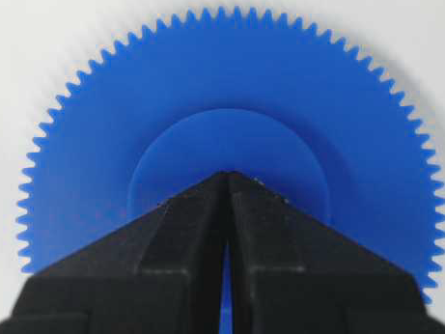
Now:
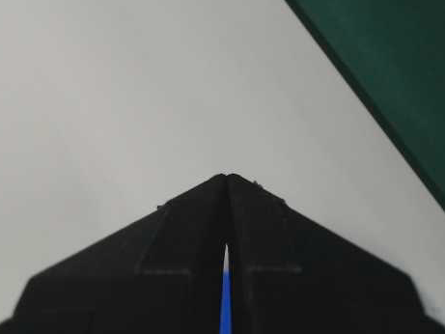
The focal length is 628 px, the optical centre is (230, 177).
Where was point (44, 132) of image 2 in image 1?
out of view
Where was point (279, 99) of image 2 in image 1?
out of view
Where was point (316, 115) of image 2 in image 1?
out of view
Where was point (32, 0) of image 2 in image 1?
out of view
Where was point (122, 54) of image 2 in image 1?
out of view
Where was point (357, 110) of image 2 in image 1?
out of view
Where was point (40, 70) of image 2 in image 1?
out of view
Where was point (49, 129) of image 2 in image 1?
out of view
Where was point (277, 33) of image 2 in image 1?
out of view
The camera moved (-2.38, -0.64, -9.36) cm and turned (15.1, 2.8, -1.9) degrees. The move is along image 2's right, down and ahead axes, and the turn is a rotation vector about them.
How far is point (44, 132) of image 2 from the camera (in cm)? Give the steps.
Match in image 1: out of view, so can't triangulate
Estimated depth ≈ 32.4 cm
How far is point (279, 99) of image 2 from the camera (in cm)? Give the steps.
Match in image 1: out of view, so can't triangulate
Estimated depth ≈ 32.3 cm
